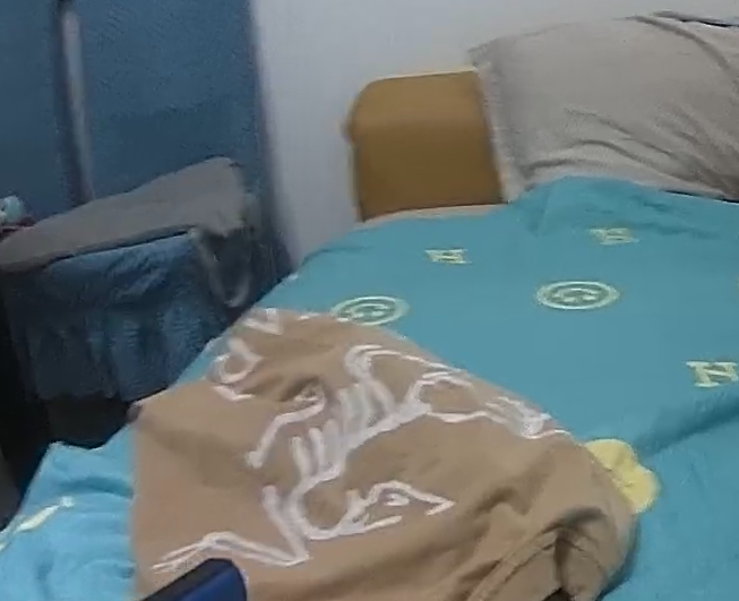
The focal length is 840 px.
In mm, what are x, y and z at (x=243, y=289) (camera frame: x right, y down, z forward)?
(-191, -19, 1268)

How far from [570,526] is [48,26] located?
147.9 cm

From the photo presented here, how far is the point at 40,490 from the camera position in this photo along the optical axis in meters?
0.581

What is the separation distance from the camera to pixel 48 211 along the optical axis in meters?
1.565

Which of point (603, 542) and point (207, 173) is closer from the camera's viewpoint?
point (603, 542)

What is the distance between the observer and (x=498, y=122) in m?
1.167

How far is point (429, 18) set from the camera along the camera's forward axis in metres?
1.326

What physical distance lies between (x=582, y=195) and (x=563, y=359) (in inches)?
15.76

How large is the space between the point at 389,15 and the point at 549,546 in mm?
1141

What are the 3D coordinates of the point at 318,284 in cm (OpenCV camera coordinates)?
(-5.6, -1.8, 92.2)

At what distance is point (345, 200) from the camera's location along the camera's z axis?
1.472m

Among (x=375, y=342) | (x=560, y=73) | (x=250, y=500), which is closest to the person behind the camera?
(x=250, y=500)

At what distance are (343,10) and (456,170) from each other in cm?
38.1

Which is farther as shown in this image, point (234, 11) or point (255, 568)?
point (234, 11)

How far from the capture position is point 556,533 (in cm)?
37.3

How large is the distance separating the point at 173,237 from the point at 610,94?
626mm

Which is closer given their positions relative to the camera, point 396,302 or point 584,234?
point 396,302

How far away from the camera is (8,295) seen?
1.197m

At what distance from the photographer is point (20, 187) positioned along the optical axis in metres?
1.563

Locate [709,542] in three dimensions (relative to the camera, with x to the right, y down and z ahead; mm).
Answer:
(179, 129, 409)

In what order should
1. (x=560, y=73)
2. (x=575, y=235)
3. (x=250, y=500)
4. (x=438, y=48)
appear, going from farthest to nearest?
(x=438, y=48) > (x=560, y=73) > (x=575, y=235) > (x=250, y=500)

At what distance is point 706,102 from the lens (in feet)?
3.376

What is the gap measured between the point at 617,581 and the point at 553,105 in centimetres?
83.4
